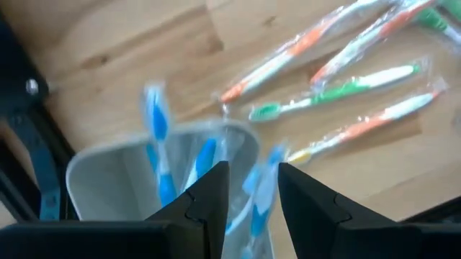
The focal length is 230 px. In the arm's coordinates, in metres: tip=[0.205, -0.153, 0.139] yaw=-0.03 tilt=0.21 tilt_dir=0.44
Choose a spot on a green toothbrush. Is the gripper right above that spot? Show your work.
Green toothbrush: at (429, 18)
Going straight down, the gripper lands at: (230, 136)
Error right in the picture ≈ 0.209 m
Error up in the picture ≈ 0.096 m
Picture right, in the arm's axes = (cos(yaw), sin(yaw)) = (cos(-0.03), sin(-0.03)) = (1.000, -0.030)
Picture up, in the arm's axes = (-sin(yaw), cos(yaw)) = (0.030, 1.000)
Move = error right × picture right + error up × picture up = 0.209 × (1.000, -0.030) + 0.096 × (0.030, 1.000) = (0.212, 0.090) m
New position = tip + move = (0.205, -0.153) + (0.212, 0.090) = (0.417, -0.063) m
Length of the move = √(0.212² + 0.090²) = 0.230 m
Lined up (within 0.02 m)? 0.230 ≥ 0.02, so no
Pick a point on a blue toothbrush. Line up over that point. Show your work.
Blue toothbrush: at (266, 190)
Going straight down, the gripper lands at: (230, 136)
Error right in the picture ≈ 0.026 m
Error up in the picture ≈ -0.042 m
Picture right, in the arm's axes = (cos(yaw), sin(yaw)) = (cos(-0.03), sin(-0.03)) = (1.000, -0.030)
Picture up, in the arm's axes = (-sin(yaw), cos(yaw)) = (0.030, 1.000)
Move = error right × picture right + error up × picture up = 0.026 × (1.000, -0.030) + (-0.042) × (0.030, 1.000) = (0.025, -0.043) m
New position = tip + move = (0.205, -0.153) + (0.025, -0.043) = (0.230, -0.196) m
Length of the move = √(0.025² + (-0.043)²) = 0.050 m
Lined up before the move (within 0.02 m)? 0.050 ≥ 0.02, so no
